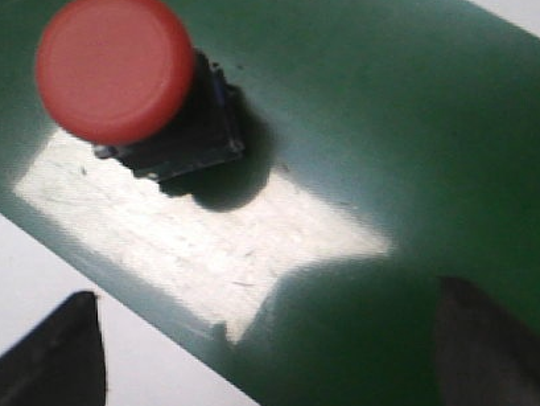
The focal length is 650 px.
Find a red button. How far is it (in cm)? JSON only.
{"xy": [115, 52], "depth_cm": 11.2}
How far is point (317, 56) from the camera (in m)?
0.219
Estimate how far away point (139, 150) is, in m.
0.157
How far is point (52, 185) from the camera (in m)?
0.225
